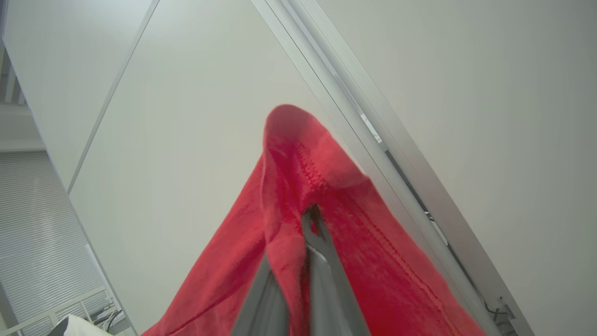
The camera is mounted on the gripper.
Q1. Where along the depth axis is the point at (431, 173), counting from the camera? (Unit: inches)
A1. 9.3 in.

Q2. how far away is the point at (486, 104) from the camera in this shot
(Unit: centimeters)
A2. 21.0 cm.

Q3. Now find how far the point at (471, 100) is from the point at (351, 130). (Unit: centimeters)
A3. 11.5 cm.

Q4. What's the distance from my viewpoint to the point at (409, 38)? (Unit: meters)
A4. 0.222 m.

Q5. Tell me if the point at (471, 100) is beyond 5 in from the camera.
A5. Yes.

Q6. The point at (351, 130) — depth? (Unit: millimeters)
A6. 255 mm.

